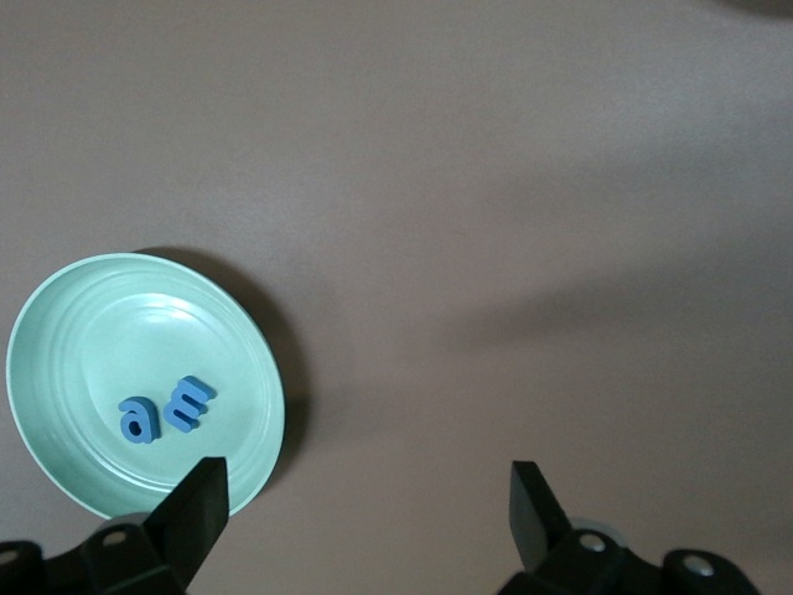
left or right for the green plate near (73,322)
left
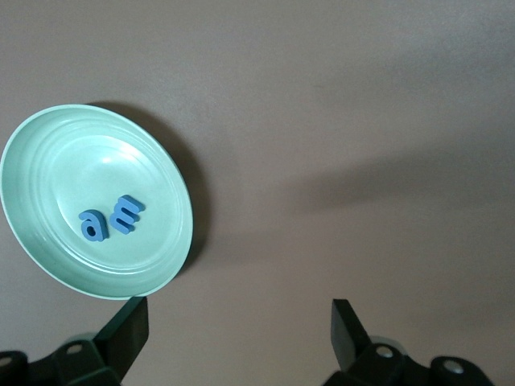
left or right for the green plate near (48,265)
left
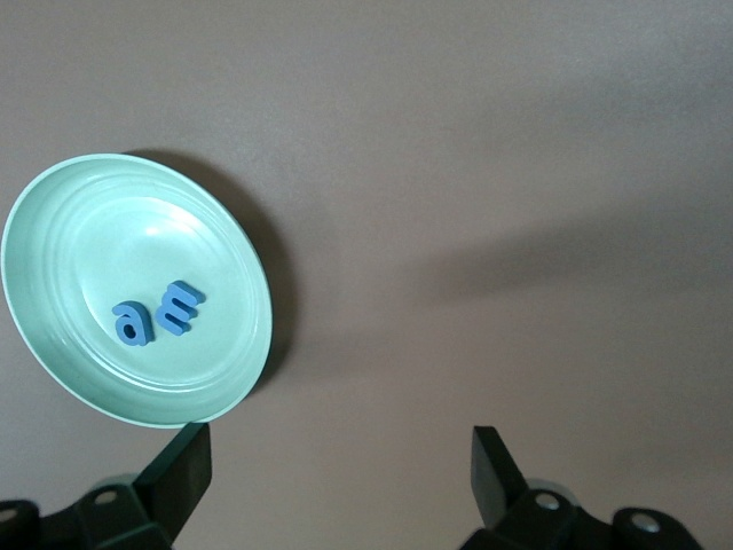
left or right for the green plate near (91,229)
left
